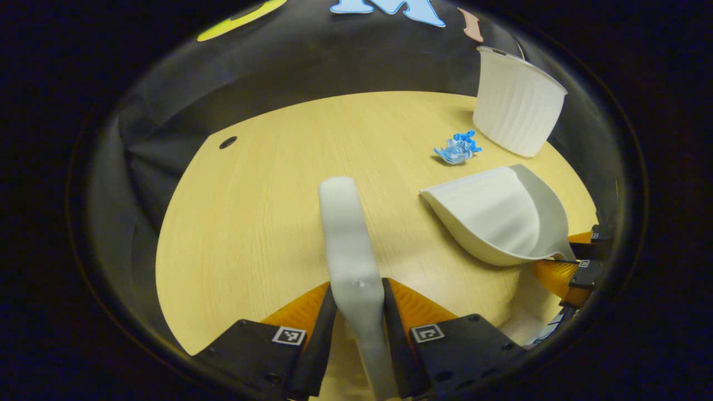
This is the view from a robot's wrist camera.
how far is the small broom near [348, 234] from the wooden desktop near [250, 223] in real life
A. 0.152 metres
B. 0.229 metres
A

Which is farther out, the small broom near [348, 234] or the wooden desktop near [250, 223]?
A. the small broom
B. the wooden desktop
B

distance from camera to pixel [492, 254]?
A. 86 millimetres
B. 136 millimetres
B

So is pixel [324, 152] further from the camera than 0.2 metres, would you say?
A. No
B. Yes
B

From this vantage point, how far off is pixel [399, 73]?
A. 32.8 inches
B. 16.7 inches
B

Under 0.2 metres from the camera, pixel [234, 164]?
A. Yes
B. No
B

